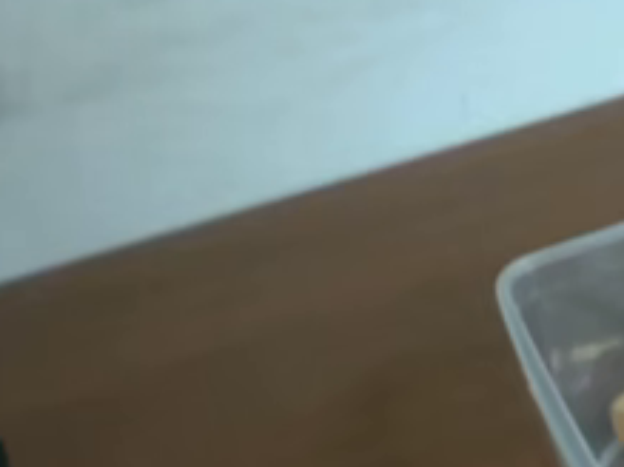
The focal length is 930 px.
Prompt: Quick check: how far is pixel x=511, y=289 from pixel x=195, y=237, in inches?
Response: Approx. 13.6 inches.

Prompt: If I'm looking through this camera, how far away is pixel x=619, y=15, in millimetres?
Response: Approx. 640 millimetres.

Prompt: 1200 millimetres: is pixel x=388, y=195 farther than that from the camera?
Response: No.

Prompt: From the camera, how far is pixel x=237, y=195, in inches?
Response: Approx. 26.7 inches.

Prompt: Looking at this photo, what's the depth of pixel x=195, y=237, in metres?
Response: Approx. 0.669 metres.

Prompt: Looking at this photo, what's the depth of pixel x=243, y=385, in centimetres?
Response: Approx. 52.1 centimetres.

